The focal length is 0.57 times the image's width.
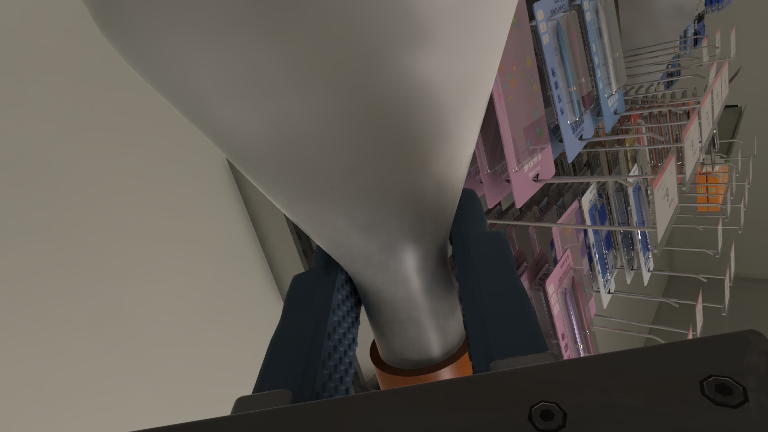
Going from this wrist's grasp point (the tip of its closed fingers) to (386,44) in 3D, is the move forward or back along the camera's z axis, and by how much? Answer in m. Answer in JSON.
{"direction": "back", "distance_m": 0.067}

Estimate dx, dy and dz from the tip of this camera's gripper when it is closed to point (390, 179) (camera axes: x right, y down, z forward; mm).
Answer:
(-5, -12, -55)

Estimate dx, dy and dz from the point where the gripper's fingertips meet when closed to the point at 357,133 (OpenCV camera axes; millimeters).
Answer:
(-12, -22, -58)

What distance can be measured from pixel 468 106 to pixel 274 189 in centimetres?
4.9

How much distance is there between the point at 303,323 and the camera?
4.23 inches

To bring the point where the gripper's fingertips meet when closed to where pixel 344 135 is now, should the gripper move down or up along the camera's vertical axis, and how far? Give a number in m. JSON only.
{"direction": "up", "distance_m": 0.021}

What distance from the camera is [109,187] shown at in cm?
47.2

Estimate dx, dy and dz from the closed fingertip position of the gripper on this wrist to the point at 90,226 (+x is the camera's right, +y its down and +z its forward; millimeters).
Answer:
(-309, 7, 305)

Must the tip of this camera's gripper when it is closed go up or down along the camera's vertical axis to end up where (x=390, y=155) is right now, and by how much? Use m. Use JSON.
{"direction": "up", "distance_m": 0.017}

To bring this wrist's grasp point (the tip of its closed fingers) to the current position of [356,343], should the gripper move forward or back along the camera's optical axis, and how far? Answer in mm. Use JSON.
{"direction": "back", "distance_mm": 31}

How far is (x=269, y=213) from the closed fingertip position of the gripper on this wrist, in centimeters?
42.9

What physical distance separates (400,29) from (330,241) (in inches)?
2.01

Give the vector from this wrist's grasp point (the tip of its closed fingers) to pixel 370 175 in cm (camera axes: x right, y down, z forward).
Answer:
(-1.0, -1.3, -5.5)

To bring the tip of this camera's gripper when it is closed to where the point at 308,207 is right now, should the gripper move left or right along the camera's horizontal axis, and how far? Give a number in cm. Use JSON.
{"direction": "left", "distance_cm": 2.4}

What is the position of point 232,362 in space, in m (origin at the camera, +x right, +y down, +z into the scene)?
(-0.196, 0.190, 0.579)

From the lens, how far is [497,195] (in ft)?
1.496

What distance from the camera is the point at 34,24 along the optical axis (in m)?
0.424

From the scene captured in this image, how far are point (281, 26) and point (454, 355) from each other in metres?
0.094

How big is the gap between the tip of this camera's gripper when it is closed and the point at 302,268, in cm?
42.6

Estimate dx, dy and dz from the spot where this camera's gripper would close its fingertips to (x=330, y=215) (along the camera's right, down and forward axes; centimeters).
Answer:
(-1.9, -0.4, -5.0)
